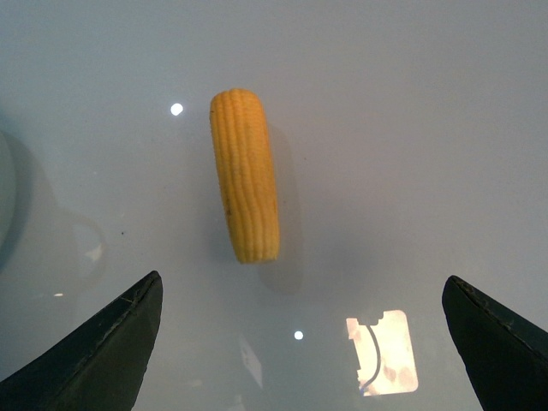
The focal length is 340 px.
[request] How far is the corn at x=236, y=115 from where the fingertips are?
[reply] ~8.4 inches
